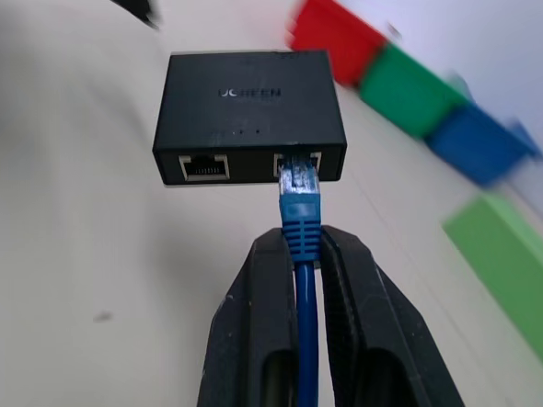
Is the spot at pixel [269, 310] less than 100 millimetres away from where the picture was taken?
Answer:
Yes
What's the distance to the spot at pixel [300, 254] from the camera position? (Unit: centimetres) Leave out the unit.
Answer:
9.4
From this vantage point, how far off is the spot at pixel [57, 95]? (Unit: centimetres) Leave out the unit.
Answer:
21.5
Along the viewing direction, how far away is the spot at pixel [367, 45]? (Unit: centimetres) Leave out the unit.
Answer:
48.3
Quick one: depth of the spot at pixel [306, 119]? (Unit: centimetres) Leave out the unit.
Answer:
11.2
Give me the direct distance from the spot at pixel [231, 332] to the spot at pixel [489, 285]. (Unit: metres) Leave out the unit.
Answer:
0.340
